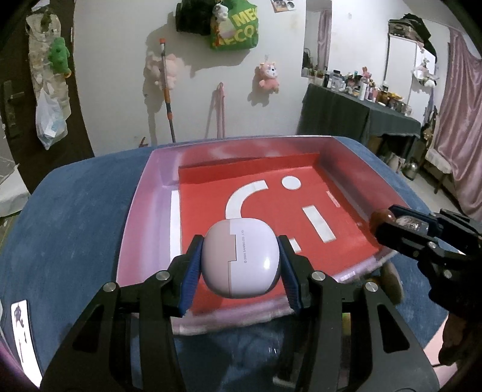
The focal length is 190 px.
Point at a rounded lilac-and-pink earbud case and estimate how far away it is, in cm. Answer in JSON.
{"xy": [239, 259], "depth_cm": 9.3}
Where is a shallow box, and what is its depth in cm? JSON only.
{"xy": [145, 217], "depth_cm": 19.5}
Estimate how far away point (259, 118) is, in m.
1.453
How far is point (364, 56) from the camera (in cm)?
123.1
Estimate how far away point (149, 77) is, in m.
0.976
